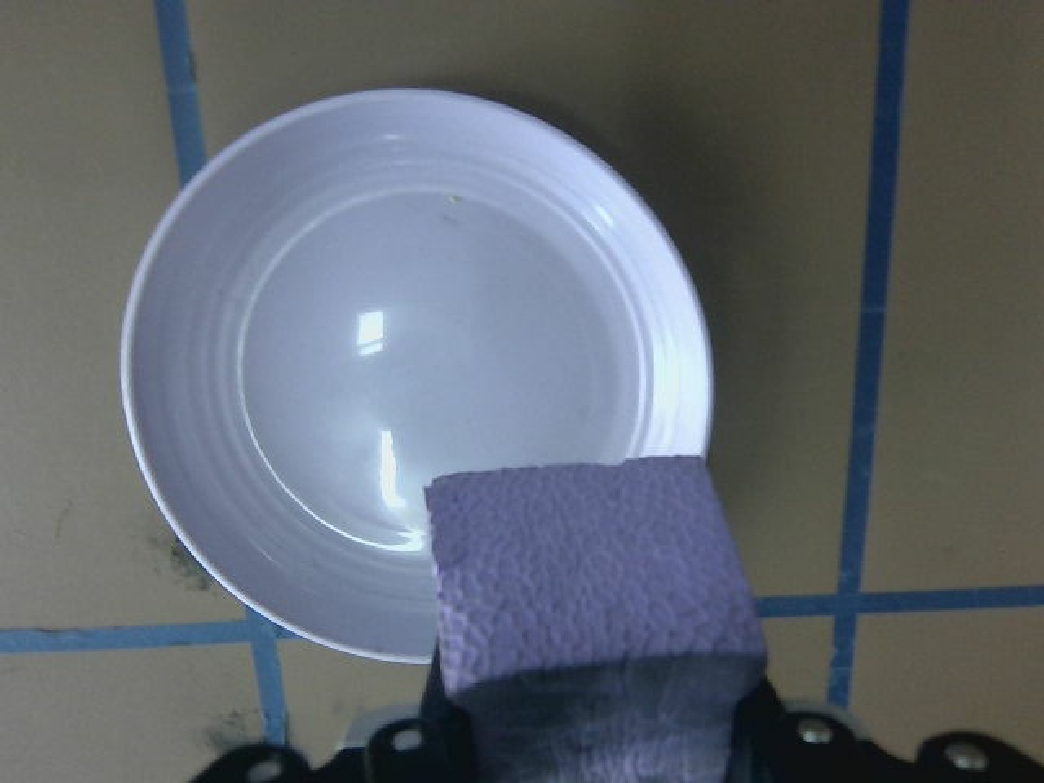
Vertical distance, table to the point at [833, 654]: 0.000 m
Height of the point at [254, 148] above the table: 0.025 m
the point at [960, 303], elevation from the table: 0.000 m
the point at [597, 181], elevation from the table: 0.020 m
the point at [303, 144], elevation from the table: 0.020 m
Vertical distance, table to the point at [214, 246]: 0.017 m
